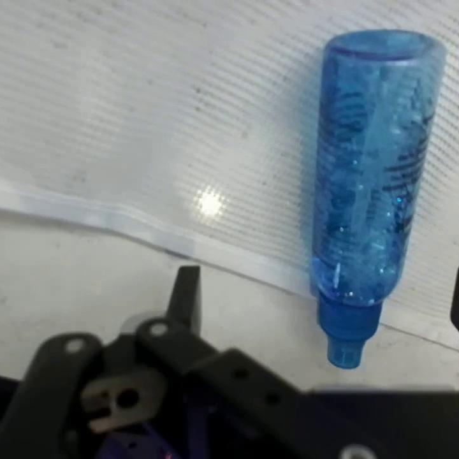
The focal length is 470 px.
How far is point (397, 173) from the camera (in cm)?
13.0
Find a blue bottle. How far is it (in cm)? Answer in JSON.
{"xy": [375, 173], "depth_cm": 13.0}
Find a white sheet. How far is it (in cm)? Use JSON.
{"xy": [94, 120], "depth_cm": 13.8}
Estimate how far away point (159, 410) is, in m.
0.117
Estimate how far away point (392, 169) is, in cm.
12.9
